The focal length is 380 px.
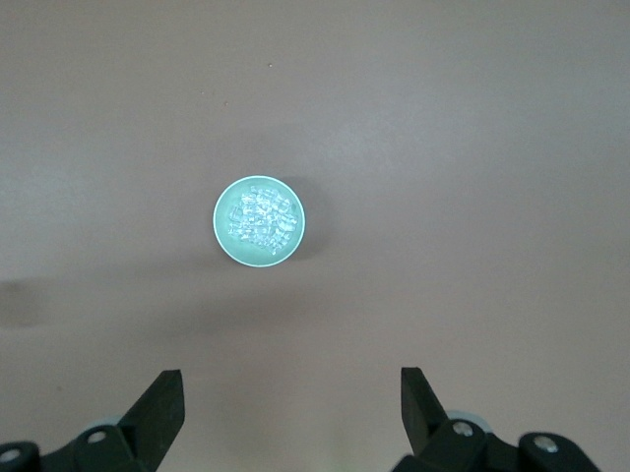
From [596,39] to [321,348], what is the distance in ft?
2.10

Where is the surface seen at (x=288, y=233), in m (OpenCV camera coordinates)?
(-0.043, -0.006, 0.585)

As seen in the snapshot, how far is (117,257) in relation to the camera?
619 mm

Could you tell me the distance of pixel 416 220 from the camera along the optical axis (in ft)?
2.00

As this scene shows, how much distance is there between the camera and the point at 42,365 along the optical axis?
645 millimetres

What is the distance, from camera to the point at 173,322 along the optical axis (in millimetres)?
633

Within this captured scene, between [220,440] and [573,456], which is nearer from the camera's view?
[573,456]

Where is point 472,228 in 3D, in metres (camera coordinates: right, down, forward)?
(0.248, -0.014, 0.610)

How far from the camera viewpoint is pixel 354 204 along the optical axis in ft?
1.99

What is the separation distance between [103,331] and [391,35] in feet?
2.18

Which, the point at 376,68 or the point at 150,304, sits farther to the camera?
the point at 150,304

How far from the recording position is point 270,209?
58.1 centimetres

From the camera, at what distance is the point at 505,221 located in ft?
2.00

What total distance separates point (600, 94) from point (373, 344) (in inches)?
20.82

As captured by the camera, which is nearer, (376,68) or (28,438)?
(376,68)

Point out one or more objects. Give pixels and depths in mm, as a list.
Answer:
- ice (258,219): 583 mm
- bowl (219,224): 573 mm

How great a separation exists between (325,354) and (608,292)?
48.1 centimetres

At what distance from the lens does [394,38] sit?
57.0 cm
